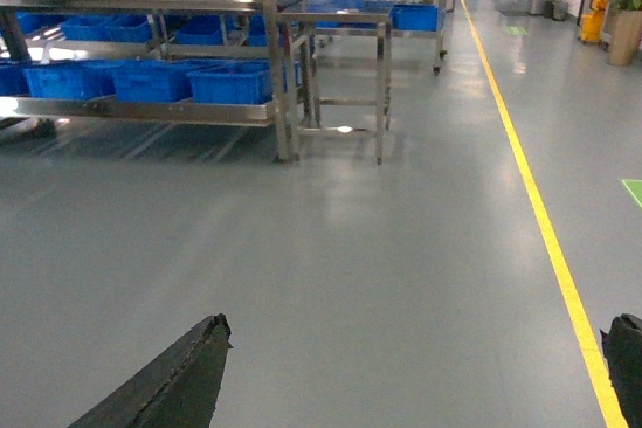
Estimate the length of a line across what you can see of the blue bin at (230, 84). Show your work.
Actual span ~ 38.9 cm
Opposite edges: (192, 88), (270, 81)
Span in the image = sqrt((270 - 192)**2 + (88 - 81)**2) = 78 px
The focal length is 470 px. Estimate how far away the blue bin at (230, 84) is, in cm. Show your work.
Distance = focal length * actual span / span in the image = 470 * 38.9 / 78 = 234.4 cm
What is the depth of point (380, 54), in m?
2.32
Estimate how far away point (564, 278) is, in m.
1.73
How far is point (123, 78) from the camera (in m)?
2.41
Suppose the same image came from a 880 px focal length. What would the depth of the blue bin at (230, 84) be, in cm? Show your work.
Distance = focal length * actual span / span in the image = 880 * 38.9 / 78 = 438.9 cm
